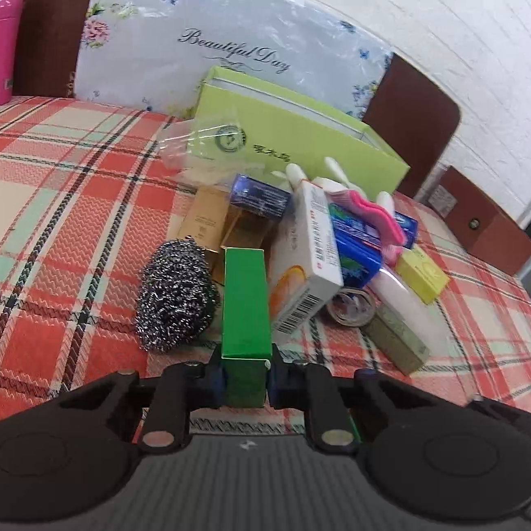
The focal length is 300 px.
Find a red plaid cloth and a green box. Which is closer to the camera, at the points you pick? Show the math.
Red plaid cloth: at (50, 201), depth ≈ 20.7 cm
Green box: at (245, 321), depth ≈ 12.0 cm
Depths: 12.0 < 20.7
Closer to the camera: green box
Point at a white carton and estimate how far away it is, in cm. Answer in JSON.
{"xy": [304, 275], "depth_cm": 15.9}
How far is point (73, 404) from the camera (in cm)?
7.3
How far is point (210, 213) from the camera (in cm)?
22.9
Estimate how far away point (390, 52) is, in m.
0.363
